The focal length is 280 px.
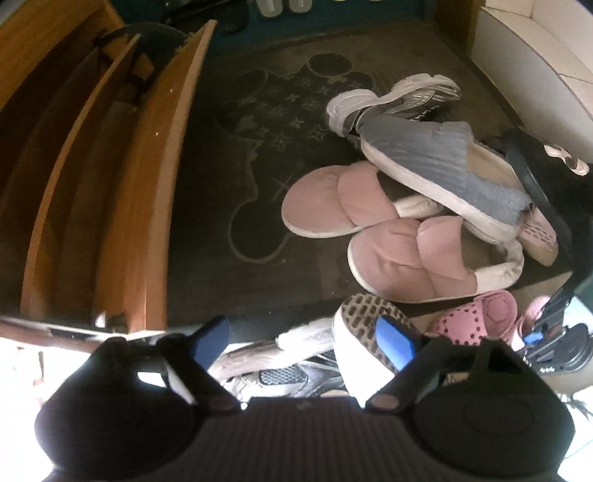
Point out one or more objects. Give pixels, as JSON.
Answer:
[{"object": "shelf", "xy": [148, 185]}]

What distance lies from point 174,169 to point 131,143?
248 mm

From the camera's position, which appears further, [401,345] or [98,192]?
[98,192]

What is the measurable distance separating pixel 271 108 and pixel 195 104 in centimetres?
24.3

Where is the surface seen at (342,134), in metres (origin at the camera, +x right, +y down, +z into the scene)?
(0.064, -0.197, 0.414)

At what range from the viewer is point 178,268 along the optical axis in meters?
0.45

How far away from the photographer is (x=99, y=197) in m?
0.40

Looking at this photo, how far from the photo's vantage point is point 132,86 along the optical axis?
1.521 feet

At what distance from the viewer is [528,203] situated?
0.23 m

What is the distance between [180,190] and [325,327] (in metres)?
0.42

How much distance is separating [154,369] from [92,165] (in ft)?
1.69

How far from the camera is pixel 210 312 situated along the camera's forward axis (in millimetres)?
411

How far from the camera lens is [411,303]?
341 mm

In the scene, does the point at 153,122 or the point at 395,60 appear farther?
the point at 395,60

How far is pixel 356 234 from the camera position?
0.36 m

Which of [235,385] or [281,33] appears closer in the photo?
[235,385]

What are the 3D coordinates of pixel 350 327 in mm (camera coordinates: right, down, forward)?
(43, 65, 243)

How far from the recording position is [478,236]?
0.967ft
